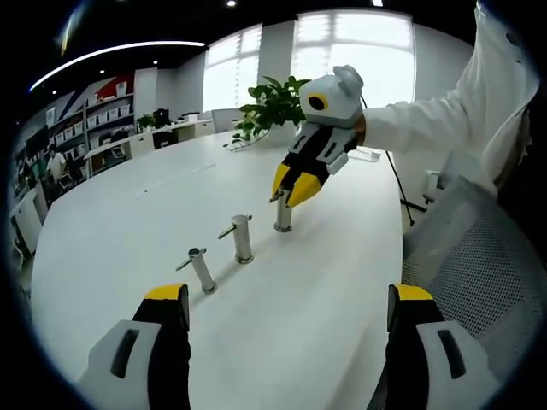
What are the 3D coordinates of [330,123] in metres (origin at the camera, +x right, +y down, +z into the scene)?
(0.061, -0.115, 0.221)

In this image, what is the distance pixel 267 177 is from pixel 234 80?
3481 millimetres

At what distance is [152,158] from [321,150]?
820 millimetres

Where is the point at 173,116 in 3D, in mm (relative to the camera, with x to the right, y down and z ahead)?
(-3374, -2777, 4193)

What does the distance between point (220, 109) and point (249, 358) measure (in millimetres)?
1813

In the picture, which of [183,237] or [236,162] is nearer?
[183,237]

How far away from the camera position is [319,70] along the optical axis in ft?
6.516

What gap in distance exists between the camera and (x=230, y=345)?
133mm

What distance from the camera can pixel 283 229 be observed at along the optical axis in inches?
11.44

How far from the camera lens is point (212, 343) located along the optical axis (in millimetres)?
130

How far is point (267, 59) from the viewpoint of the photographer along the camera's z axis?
221.4 cm

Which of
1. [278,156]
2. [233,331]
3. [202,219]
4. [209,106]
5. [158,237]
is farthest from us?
[209,106]

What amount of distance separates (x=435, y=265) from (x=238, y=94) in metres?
3.705

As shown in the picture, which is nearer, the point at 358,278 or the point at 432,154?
the point at 358,278

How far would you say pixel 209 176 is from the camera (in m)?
0.479

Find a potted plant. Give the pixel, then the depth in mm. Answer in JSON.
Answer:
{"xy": [268, 103], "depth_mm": 744}

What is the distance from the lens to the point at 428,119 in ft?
0.670

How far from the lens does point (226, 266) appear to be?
0.222 meters
